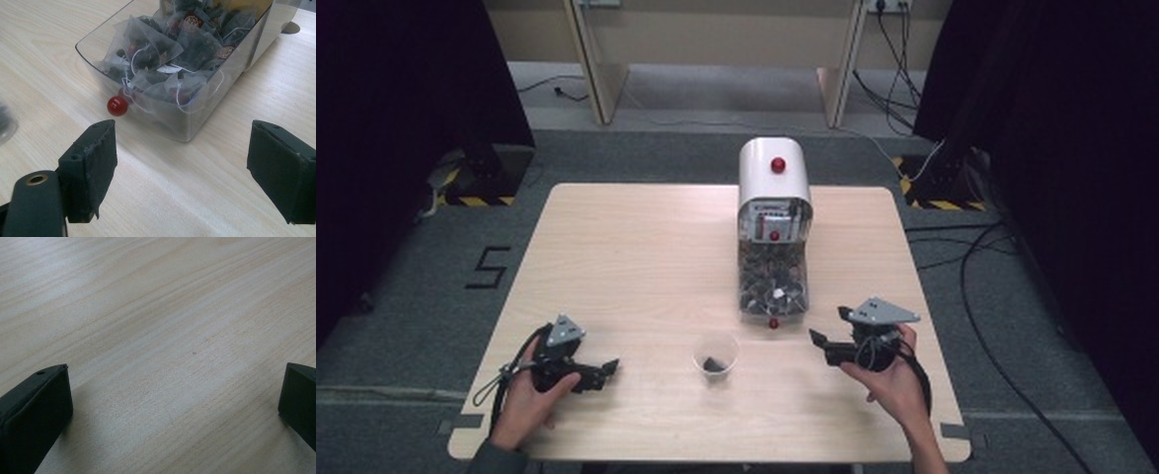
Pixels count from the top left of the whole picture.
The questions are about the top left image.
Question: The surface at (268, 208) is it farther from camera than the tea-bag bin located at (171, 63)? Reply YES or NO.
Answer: NO

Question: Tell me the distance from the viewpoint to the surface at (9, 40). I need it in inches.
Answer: 12.2 inches

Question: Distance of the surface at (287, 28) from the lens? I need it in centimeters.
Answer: 32.5 centimeters

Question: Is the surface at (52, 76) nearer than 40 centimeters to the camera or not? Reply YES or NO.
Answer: YES

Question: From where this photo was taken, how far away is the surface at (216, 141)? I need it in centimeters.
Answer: 19.4 centimeters

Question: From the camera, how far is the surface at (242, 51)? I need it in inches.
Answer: 7.2 inches

